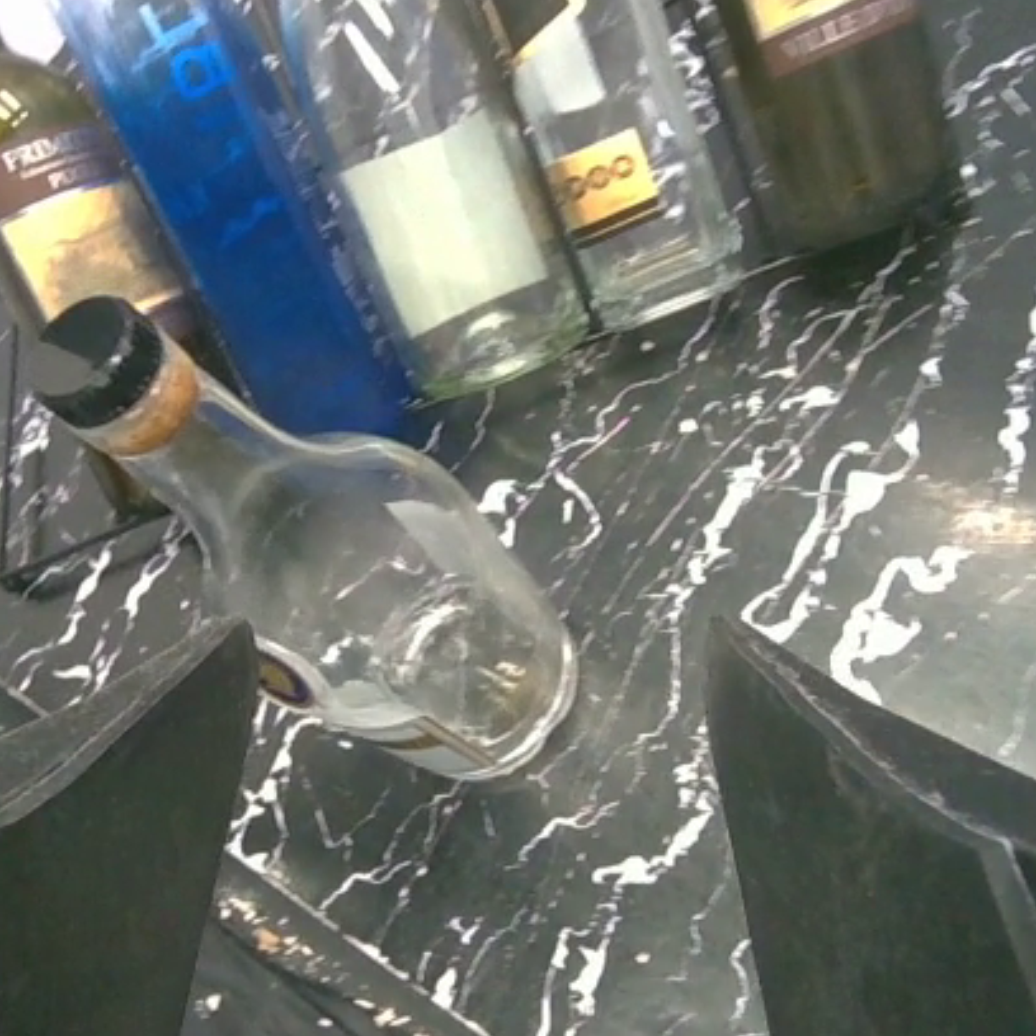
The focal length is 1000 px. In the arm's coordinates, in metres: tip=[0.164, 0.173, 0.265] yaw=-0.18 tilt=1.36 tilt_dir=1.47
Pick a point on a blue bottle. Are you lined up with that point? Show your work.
Blue bottle: at (161, 39)
Going straight down, the gripper lands at: (719, 870)
Offset right in the picture ≈ -0.162 m
Offset up in the picture ≈ 0.294 m
Picture right, in the arm's axes = (cos(yaw), sin(yaw)) = (cos(-0.18), sin(-0.18)) = (0.984, -0.179)
Picture up, in the arm's axes = (-sin(yaw), cos(yaw)) = (0.179, 0.984)
Move = offset right × picture right + offset up × picture up = -0.162 × (0.984, -0.179) + 0.294 × (0.179, 0.984) = (-0.107, 0.318) m
New position = tip + move = (0.164, 0.173) + (-0.107, 0.318) = (0.057, 0.491) m
Distance to move = √((-0.107)² + 0.318²) = 0.336 m
Lined up (within 0.02 m)? 0.336 ≥ 0.02, so no
